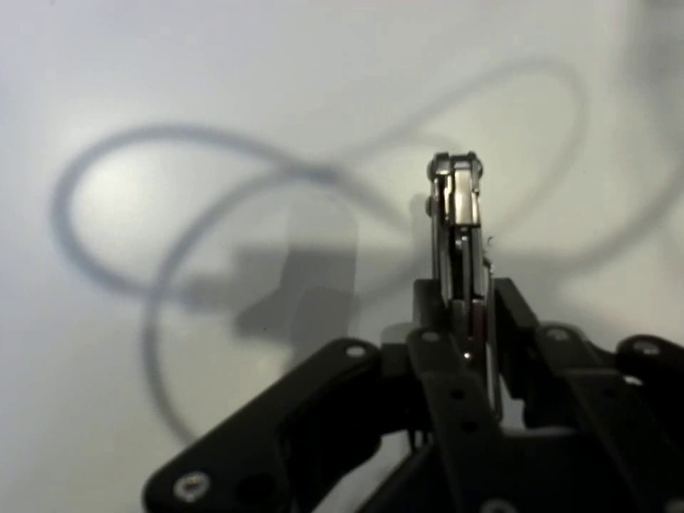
From the camera, how far is the point at <383, 339>? -> 9.9 in
From the camera, how far is the point at <283, 112>? -> 9.4 in
From the camera, how far is the point at <352, 210>? -> 9.7 in
From the camera, how far is the point at <16, 267>? -> 8.6 in
From the camera, how far is the point at <133, 381>? -> 9.0 in
From the camera, how far is the point at <385, 170>? -> 9.8 in
Find the depth of the point at <397, 316>. -> 9.9 in
Work out how far the point at <133, 381> is from the point at <16, 267>. -> 2.6 in
